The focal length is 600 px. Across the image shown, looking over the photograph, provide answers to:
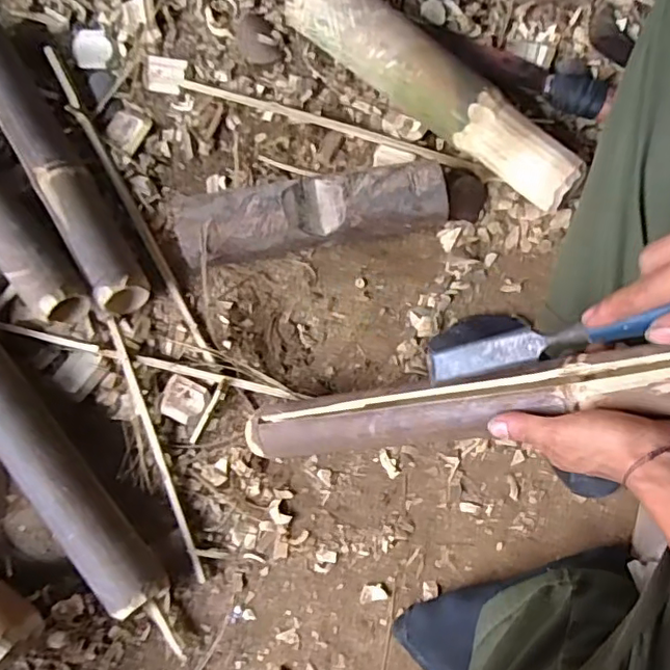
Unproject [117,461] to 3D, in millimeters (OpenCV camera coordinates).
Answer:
(-212, 129, 600)

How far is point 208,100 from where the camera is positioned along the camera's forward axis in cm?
72.2

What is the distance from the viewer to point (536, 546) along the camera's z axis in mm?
560

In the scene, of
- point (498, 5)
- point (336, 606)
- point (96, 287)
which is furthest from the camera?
point (498, 5)

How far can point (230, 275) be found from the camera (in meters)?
0.665

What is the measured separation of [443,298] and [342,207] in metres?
0.139

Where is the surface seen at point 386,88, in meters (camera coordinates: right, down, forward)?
(0.058, -0.252, 0.664)

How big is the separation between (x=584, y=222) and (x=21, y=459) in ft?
1.798

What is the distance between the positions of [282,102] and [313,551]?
1.617ft

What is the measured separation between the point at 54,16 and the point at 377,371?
1.819 ft

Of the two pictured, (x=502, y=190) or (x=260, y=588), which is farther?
(x=502, y=190)

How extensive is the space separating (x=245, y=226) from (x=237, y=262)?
5.5cm

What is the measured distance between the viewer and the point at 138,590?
52.2cm

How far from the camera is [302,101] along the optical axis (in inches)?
28.18

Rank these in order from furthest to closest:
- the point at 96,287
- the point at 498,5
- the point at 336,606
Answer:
the point at 498,5 > the point at 96,287 > the point at 336,606

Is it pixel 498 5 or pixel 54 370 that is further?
pixel 498 5

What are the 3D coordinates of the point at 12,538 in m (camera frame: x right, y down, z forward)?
(-0.307, 0.199, 0.582)

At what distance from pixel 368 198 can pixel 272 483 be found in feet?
0.988

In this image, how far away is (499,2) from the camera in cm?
72.4

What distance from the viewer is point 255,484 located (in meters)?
0.598

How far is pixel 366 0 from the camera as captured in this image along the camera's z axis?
65.6 cm

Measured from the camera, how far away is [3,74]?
2.243ft
